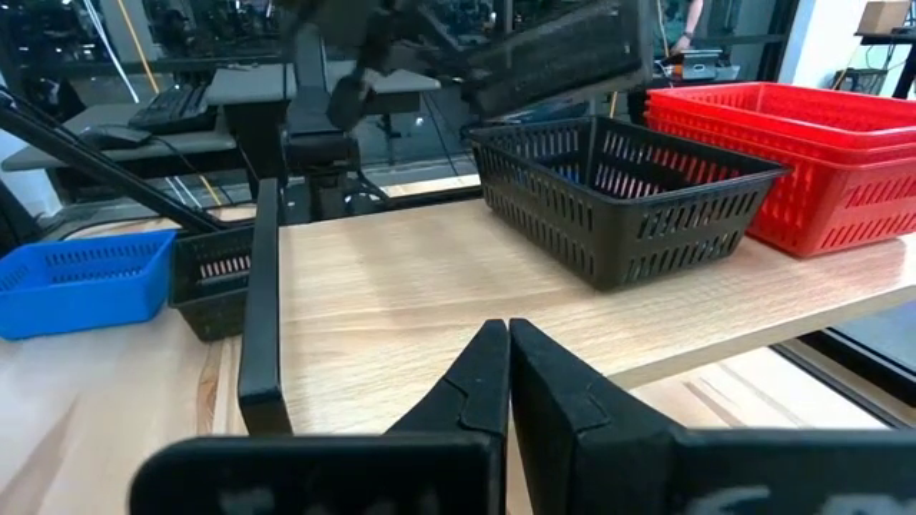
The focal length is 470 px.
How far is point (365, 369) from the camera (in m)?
0.18
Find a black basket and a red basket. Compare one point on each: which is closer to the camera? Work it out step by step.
Black basket: pixel (603, 176), depth ≈ 34.5 cm
Red basket: pixel (837, 206), depth ≈ 22.6 cm
Compare the depths: 22.6 < 34.5
Closer to the camera: red basket
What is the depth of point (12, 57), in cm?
275.7
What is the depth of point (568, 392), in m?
0.07
